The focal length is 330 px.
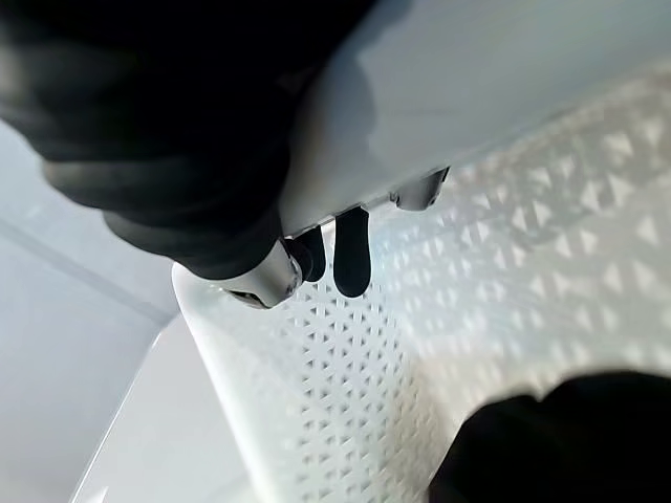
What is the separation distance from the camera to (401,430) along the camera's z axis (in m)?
0.20

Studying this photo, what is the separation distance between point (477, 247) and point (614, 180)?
0.203 feet

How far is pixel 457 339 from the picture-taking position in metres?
0.20

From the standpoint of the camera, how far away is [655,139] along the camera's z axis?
0.11 m

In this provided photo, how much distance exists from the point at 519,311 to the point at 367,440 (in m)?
0.11

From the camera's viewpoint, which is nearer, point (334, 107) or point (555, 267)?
point (334, 107)

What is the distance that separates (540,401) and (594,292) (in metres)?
0.05

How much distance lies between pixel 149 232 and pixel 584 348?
0.18 m

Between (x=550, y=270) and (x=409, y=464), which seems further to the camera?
(x=409, y=464)

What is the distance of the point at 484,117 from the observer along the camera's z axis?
0.182ft

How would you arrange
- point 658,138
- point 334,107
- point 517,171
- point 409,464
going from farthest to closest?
point 409,464 > point 517,171 > point 658,138 > point 334,107

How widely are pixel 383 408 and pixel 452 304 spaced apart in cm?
7.6

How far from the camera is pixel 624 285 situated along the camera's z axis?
0.13 metres

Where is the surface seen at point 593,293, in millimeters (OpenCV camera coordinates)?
(118, 11, 142)

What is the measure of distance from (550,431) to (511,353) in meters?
0.05

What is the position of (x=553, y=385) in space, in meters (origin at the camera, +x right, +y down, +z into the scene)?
(0.112, 0.056, 0.159)

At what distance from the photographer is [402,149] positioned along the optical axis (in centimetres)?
6.5

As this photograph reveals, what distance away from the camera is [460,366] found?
0.20m

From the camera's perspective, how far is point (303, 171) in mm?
82

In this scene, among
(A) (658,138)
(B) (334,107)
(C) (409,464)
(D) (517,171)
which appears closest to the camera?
(B) (334,107)

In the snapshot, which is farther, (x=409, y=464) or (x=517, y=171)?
(x=409, y=464)

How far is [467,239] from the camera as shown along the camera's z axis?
0.584 ft

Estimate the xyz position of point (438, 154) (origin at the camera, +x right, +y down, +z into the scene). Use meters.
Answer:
(0.023, -0.022, 0.064)
